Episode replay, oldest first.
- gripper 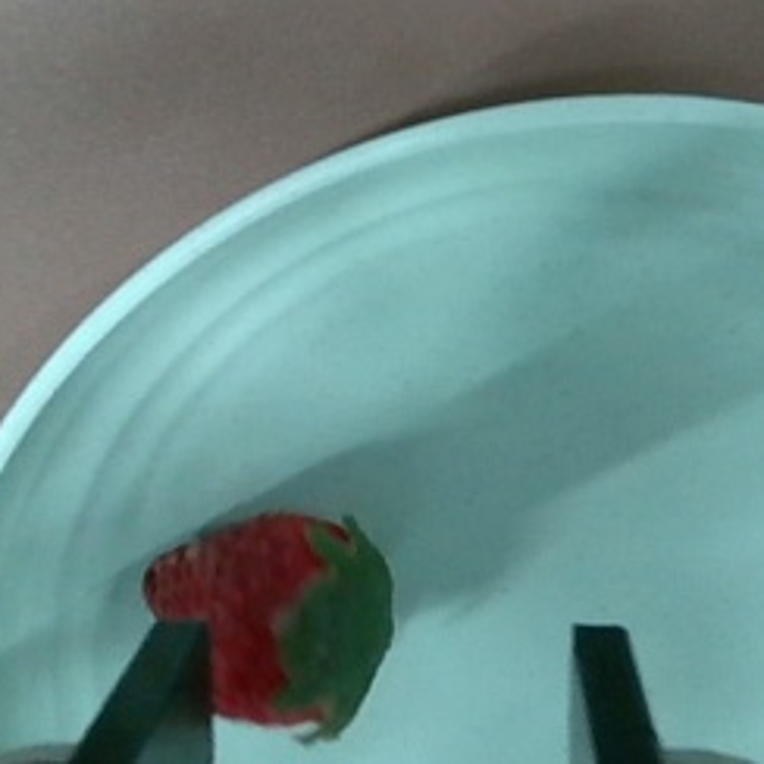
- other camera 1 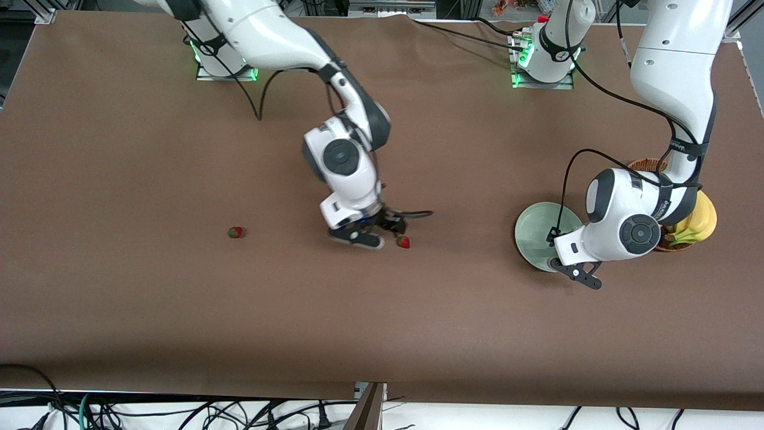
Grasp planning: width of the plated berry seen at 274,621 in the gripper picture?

3.6cm

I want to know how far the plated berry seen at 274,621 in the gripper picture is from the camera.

16.8cm

